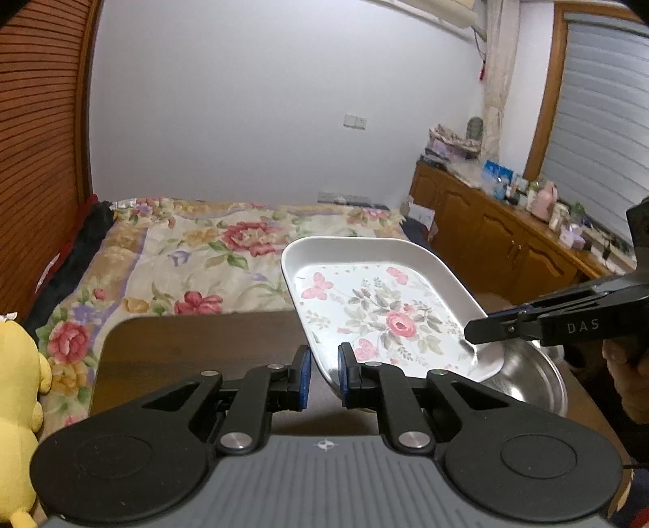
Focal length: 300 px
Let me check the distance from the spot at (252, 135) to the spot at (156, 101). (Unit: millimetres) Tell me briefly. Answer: As the crow flies, the spot at (252, 135) to the spot at (156, 101) is 720 millimetres.
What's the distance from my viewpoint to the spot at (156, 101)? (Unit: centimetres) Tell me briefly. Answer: From where the picture was taken, the spot at (156, 101) is about 145.4 centimetres away.
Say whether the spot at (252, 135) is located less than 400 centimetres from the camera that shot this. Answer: Yep
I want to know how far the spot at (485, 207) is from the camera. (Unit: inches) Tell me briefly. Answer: The camera sees the spot at (485, 207) at a depth of 63.6 inches.
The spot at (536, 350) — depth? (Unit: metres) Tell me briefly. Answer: The estimated depth of the spot at (536, 350) from the camera is 0.342 metres.
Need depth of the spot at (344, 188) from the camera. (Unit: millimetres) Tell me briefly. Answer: Relative to the camera, the spot at (344, 188) sits at a depth of 2234 millimetres.
